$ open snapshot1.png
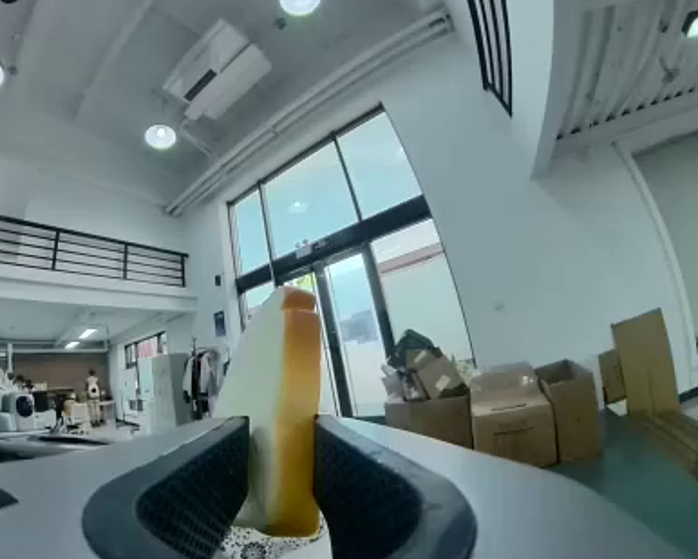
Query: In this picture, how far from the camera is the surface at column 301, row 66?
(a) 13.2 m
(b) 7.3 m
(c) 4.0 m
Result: c
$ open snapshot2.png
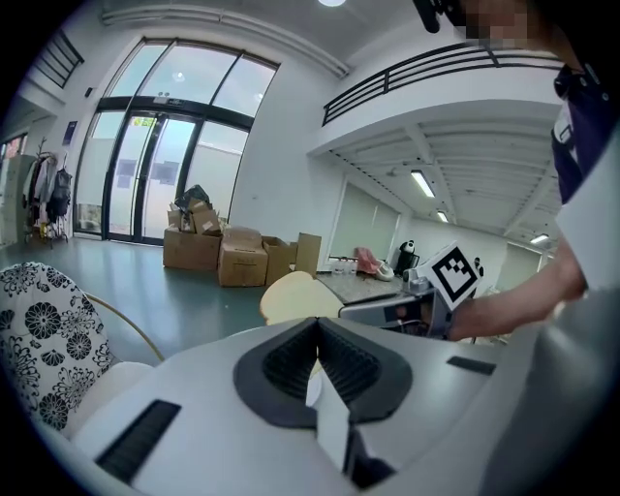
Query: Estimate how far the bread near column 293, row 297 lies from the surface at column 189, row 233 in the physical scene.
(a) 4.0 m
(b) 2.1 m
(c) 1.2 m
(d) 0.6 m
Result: b
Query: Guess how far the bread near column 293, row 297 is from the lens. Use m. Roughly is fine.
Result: 0.2 m
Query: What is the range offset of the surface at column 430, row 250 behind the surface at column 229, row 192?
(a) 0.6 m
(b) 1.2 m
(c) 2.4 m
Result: c
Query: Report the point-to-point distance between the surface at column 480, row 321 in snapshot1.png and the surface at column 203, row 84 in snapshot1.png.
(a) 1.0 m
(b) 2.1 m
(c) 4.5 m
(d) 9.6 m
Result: c
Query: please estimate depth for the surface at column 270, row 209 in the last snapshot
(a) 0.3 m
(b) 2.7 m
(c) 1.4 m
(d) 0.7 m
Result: b
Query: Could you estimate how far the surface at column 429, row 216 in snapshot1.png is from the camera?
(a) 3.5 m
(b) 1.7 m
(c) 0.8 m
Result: a
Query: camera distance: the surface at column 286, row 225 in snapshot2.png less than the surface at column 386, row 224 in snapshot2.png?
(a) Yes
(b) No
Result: a
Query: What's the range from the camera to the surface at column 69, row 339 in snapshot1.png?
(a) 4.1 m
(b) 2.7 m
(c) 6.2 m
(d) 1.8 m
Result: a
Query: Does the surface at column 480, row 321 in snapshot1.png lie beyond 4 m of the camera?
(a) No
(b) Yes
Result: a
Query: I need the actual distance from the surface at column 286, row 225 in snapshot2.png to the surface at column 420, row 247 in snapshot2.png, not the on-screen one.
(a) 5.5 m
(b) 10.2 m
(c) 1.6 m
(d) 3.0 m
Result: a
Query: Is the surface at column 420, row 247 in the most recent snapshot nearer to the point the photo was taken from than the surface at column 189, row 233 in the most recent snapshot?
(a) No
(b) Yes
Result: a
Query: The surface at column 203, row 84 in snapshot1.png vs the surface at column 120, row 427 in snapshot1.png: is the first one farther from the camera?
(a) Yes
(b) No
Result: b
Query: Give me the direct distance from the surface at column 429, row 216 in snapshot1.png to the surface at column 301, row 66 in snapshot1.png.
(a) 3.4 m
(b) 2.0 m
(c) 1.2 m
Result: a
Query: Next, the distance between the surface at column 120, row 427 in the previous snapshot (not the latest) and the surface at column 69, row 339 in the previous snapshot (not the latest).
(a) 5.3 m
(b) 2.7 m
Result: b
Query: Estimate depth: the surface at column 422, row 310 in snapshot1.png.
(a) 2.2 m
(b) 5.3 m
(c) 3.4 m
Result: c
